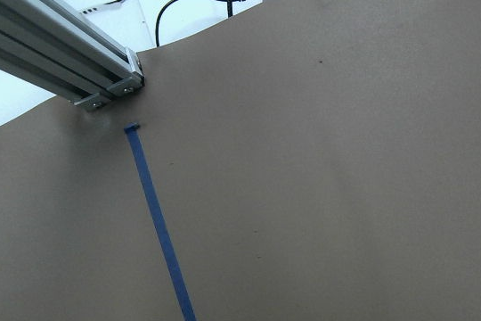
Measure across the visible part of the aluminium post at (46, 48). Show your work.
Physical span ≈ 6.7 cm
Endpoints: (23, 79), (75, 10)
Apparent span = √((75 - 23)² + (79 - 10)²) = 86 px
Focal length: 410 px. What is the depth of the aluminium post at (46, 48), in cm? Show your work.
Distance from the camera = focal length · physical span / apparent span = 410 · 6.7 / 86 = 31.9 cm
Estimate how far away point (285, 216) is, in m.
0.347
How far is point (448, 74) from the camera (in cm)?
34.3
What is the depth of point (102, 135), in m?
0.390
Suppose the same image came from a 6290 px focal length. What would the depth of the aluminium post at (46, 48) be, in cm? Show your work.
Distance from the camera = focal length · physical span / apparent span = 6290 · 6.7 / 86 = 490.0 cm
